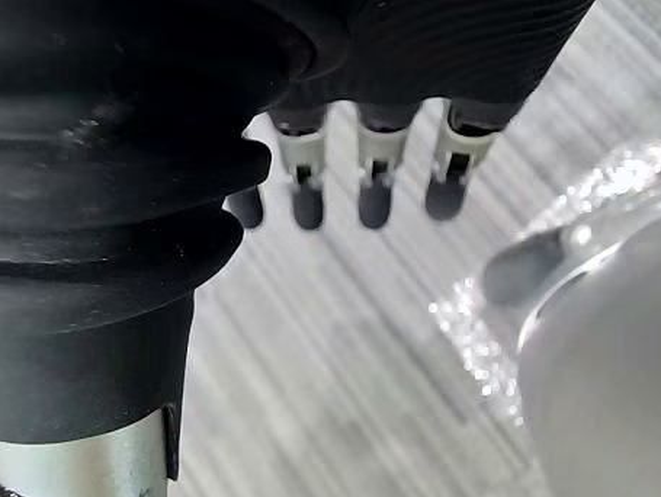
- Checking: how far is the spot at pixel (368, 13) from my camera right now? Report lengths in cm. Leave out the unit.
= 7.6
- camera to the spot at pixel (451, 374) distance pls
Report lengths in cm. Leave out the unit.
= 57.4
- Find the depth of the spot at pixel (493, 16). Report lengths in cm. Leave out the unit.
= 8.0
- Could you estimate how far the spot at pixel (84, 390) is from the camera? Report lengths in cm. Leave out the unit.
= 6.7
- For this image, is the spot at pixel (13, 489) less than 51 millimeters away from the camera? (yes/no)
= no
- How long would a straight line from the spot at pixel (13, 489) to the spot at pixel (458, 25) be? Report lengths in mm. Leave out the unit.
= 112
